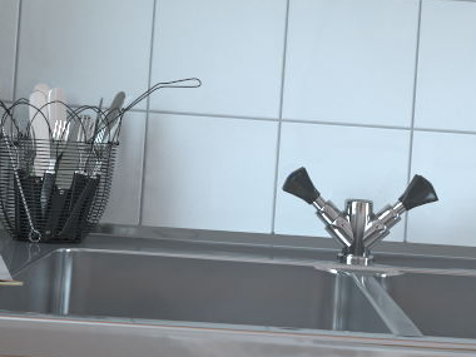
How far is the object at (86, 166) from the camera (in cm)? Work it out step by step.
Endpoints: (100, 101), (73, 241)
True size ≈ 18.8 cm
Apparent size = √((100 - 73)² + (241 - 101)²) = 143 px
Focal length ≈ 1110 px
Depth = focal length · true size / apparent size = 1110 · 18.8 / 143 = 145.9 cm
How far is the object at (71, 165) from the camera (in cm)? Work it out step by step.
Endpoints: (57, 87), (56, 234)
True size ≈ 19.8 cm
Apparent size = √((57 - 56)² + (234 - 87)²) = 147 px
Depth = focal length · true size / apparent size = 1110 · 19.8 / 147 = 149.5 cm
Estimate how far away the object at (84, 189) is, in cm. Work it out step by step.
Endpoints: (90, 138), (65, 242)
True size ≈ 13.9 cm
Apparent size = √((90 - 65)² + (242 - 138)²) = 107 px
Depth = focal length · true size / apparent size = 1110 · 13.9 / 107 = 144.2 cm
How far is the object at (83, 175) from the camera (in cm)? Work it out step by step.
Endpoints: (89, 139), (70, 240)
True size ≈ 13.5 cm
Apparent size = √((89 - 70)² + (240 - 139)²) = 103 px
Depth = focal length · true size / apparent size = 1110 · 13.5 / 103 = 145.5 cm
